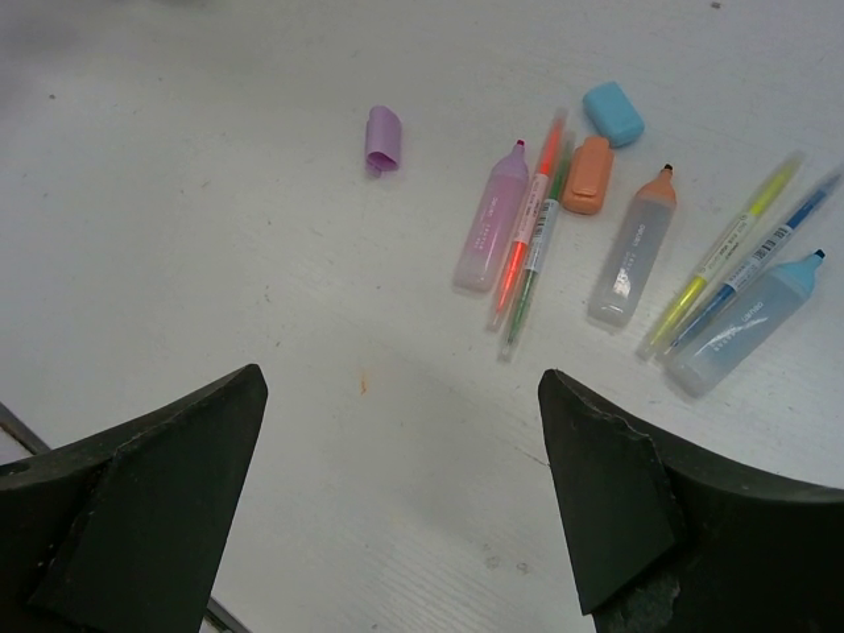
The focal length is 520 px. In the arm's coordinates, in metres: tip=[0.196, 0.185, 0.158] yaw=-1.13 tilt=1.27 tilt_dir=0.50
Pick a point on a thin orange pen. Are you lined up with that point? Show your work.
Thin orange pen: pixel (551, 148)
Going straight down, the gripper lands at: (464, 450)
Gap right in the image ≈ 0.062 m
Gap up in the image ≈ 0.182 m
Image right, in the arm's axes = (cos(yaw), sin(yaw)) = (cos(-1.13), sin(-1.13)) = (0.427, -0.904)
Image up, in the arm's axes = (-sin(yaw), cos(yaw)) = (0.904, 0.427)
Move = gap right × image right + gap up × image up = 0.062 × (0.427, -0.904) + 0.182 × (0.904, 0.427) = (0.191, 0.022) m
New position = tip + move = (0.196, 0.185) + (0.191, 0.022) = (0.387, 0.207) m
Distance to move = √(0.191² + 0.022²) = 0.192 m
Lined up (within 0.02 m)? 0.192 ≥ 0.02, so no
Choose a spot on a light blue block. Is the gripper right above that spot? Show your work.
Light blue block: pixel (611, 111)
Going straight down, the gripper lands at: (464, 450)
Gap right in the image ≈ 0.098 m
Gap up in the image ≈ 0.196 m
Image right, in the arm's axes = (cos(yaw), sin(yaw)) = (cos(-1.13), sin(-1.13)) = (0.427, -0.904)
Image up, in the arm's axes = (-sin(yaw), cos(yaw)) = (0.904, 0.427)
Move = gap right × image right + gap up × image up = 0.098 × (0.427, -0.904) + 0.196 × (0.904, 0.427) = (0.219, -0.005) m
New position = tip + move = (0.196, 0.185) + (0.219, -0.005) = (0.415, 0.180) m
Distance to move = √(0.219² + (-0.005)²) = 0.219 m
Lined up (within 0.02 m)? 0.219 ≥ 0.02, so no
